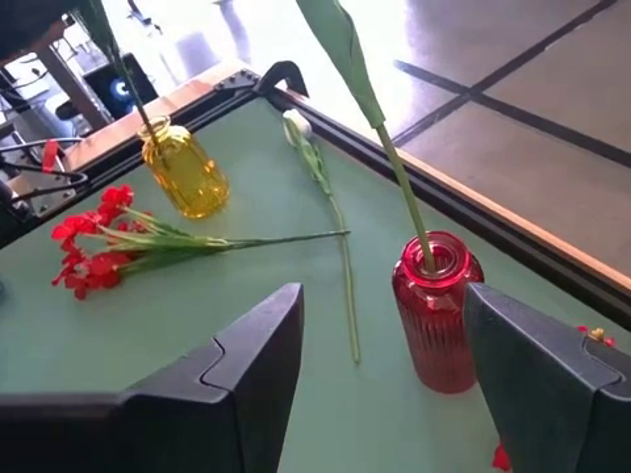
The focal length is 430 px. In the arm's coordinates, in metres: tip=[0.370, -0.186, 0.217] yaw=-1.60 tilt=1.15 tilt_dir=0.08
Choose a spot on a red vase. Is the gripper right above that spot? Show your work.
Red vase: pixel (437, 312)
Spot straight below the gripper: below the image
Error right in the image ≈ 0.010 m
Error up in the image ≈ 0.064 m
Image right, in the arm's axes = (cos(yaw), sin(yaw)) = (cos(-1.60), sin(-1.60)) = (-0.029, -1.000)
Image up, in the arm's axes = (-sin(yaw), cos(yaw)) = (1.000, -0.029)
Move = error right · image right + error up · image up = 0.010 · (-0.029, -1.000) + 0.064 · (1.000, -0.029) = (0.064, -0.012) m
Goal = tip + move = (0.370, -0.186) + (0.064, -0.012) = (0.434, -0.198) m
Length of the move = √(0.064² + (-0.012)²) = 0.065 m
Lined up (within 0.02 m)? 0.065 ≥ 0.02, so no
